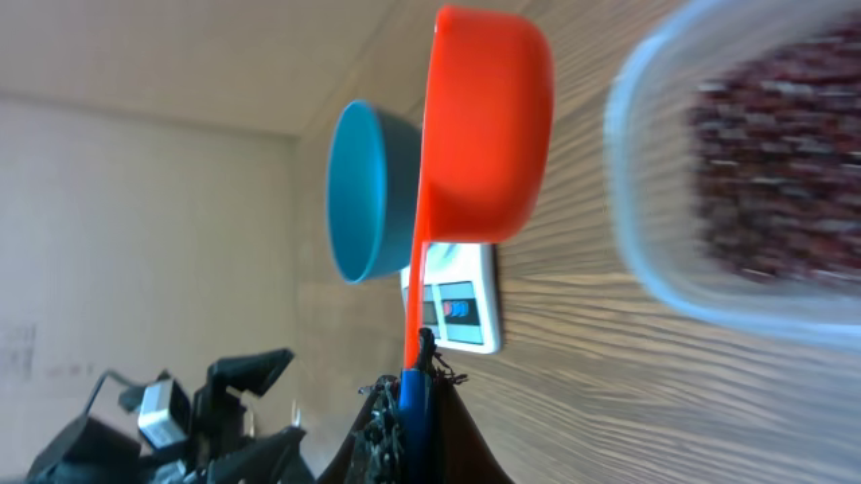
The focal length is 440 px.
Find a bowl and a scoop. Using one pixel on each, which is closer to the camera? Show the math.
Bowl: at (357, 190), depth: about 47.8 cm
Scoop: at (484, 123), depth: about 9.4 cm
Depths: 9.4 < 47.8
Closer: scoop
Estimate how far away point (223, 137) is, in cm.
104.4
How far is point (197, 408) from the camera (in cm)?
42.5
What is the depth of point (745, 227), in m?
0.171
